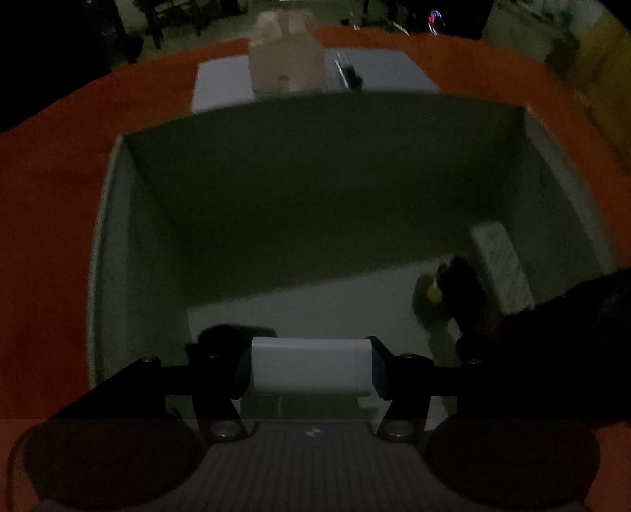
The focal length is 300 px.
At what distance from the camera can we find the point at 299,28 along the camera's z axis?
0.249 m

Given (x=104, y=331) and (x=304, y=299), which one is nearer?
(x=104, y=331)

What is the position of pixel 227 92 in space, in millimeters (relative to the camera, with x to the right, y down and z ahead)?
(-118, -237, 329)

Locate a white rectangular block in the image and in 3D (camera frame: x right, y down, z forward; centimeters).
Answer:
(310, 367), at (-0.2, 4.2, 12.1)

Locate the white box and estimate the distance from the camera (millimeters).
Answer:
(114, 244), 142 millimeters

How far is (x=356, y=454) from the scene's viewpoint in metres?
0.050

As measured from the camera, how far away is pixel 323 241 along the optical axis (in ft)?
0.876

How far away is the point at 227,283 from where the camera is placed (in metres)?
0.252

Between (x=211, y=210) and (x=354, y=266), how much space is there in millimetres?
134

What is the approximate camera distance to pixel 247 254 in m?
0.263

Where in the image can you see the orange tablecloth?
(47, 236)

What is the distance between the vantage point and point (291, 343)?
4.89 inches

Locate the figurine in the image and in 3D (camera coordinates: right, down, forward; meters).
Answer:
(434,290), at (0.100, 0.017, 0.234)

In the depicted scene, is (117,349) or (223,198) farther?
(223,198)

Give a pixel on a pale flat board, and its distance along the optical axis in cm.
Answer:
(221, 79), 34.2 cm

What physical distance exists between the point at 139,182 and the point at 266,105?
0.106 meters

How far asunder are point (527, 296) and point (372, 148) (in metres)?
0.207

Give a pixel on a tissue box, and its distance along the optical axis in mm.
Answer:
(286, 59), 272 mm

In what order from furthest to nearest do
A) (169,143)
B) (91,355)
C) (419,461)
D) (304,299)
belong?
(304,299) → (169,143) → (91,355) → (419,461)

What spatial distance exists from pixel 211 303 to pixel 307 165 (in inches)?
5.59

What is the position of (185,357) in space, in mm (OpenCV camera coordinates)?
(-105, 71, 214)

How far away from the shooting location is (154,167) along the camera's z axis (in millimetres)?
181

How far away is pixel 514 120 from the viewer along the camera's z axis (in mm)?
201
